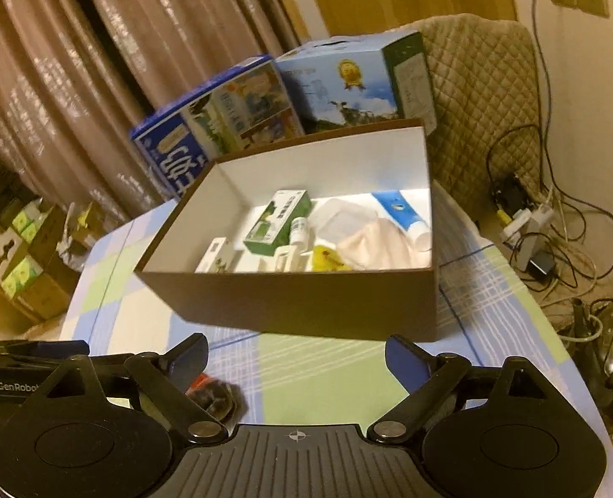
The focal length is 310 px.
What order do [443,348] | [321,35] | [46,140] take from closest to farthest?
[443,348], [321,35], [46,140]

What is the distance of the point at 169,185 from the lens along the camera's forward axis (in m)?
0.518

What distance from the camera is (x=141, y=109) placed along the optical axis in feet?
4.333

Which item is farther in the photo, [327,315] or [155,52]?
[155,52]

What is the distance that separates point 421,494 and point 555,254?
82.0 cm

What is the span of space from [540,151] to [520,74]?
232 millimetres

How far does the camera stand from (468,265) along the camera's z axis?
0.335m

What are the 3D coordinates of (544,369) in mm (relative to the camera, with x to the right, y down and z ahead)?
(226, 110, 219)

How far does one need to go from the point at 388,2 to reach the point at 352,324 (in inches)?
25.27

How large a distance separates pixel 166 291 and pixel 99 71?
4.667 ft

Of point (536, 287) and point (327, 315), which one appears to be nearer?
point (327, 315)

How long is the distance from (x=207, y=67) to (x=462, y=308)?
1.455m

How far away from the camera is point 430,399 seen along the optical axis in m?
0.067

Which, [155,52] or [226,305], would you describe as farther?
[155,52]

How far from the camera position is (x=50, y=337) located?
103.1 centimetres

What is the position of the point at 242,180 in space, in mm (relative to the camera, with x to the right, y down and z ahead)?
(-107, -117, 524)

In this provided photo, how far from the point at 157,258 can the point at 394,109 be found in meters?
0.404

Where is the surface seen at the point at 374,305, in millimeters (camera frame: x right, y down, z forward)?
(58, 48, 263)

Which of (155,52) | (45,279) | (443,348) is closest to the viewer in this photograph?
(443,348)

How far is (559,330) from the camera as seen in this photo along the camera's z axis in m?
0.495

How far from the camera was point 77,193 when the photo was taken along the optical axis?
152.2cm

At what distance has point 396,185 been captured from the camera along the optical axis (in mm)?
452

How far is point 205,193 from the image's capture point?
0.484 m
